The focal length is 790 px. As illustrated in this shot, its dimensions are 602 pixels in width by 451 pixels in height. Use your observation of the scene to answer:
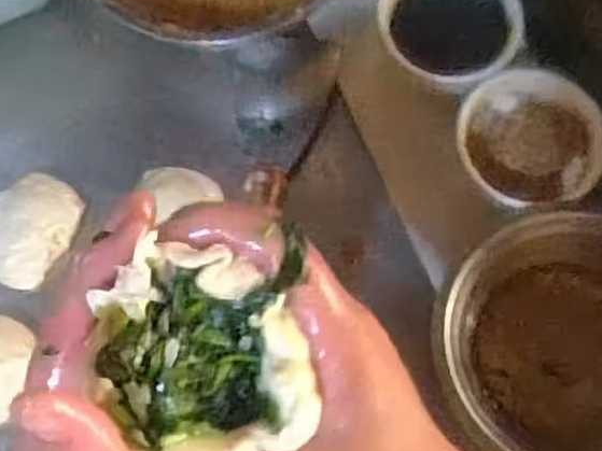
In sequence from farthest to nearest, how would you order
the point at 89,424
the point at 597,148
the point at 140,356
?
1. the point at 597,148
2. the point at 140,356
3. the point at 89,424

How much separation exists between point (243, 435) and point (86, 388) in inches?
1.94

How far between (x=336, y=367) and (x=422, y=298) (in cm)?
29.3

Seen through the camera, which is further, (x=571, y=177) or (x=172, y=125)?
(x=172, y=125)

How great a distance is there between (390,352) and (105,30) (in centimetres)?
45.5

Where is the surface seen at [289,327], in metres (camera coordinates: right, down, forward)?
(-0.004, 0.032, 0.254)

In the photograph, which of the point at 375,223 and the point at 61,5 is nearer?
the point at 375,223

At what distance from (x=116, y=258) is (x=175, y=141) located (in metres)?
0.425

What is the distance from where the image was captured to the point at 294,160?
0.557m

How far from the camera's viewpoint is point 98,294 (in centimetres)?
24.2

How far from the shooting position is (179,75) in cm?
64.7

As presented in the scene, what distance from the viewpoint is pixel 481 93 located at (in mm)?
526

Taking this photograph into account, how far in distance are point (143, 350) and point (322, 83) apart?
1.211 feet

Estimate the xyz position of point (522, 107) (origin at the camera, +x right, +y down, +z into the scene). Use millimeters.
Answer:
(152, -81, 536)

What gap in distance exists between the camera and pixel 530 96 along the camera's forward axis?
533 millimetres

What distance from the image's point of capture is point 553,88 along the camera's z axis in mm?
526

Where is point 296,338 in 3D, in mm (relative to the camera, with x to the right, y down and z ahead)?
(-1, 36, 254)

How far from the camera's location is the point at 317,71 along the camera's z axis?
590 mm

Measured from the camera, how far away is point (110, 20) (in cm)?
63.0

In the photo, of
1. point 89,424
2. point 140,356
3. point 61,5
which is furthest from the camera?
point 61,5

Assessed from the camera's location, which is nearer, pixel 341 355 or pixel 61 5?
pixel 341 355

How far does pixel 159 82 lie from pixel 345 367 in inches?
17.44

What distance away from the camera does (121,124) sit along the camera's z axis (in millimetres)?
661
